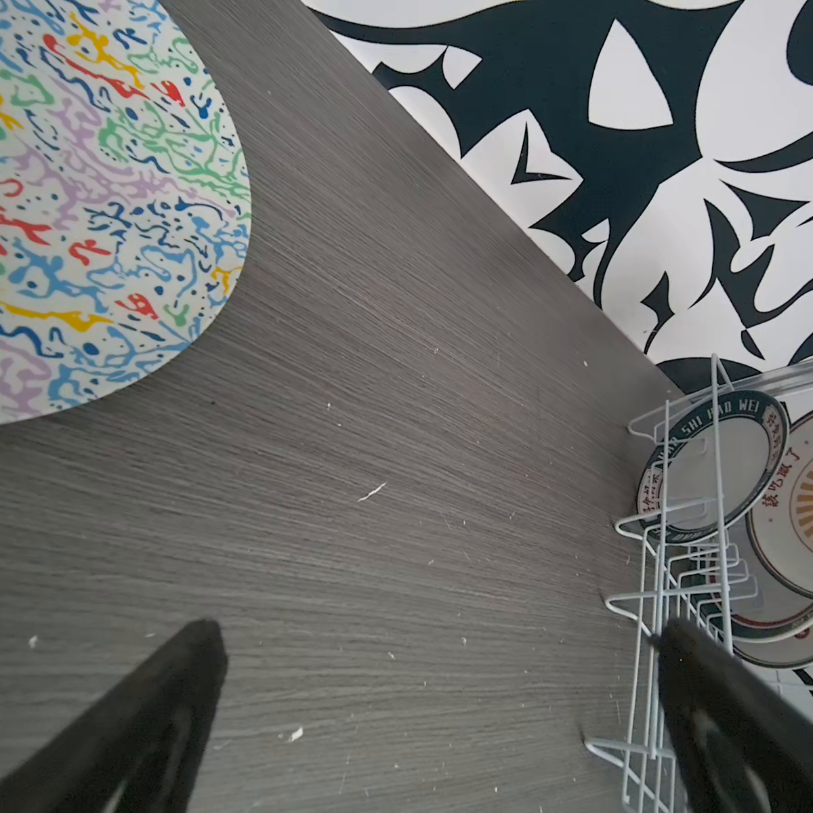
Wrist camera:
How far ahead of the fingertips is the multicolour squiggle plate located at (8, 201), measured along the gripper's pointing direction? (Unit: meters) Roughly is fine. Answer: Estimated 0.14 meters.
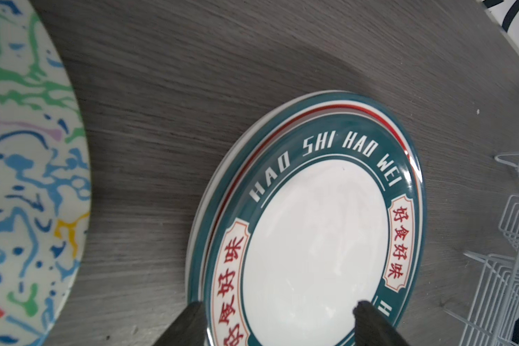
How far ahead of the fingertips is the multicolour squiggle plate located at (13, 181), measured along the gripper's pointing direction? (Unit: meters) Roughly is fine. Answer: Estimated 0.02 meters.
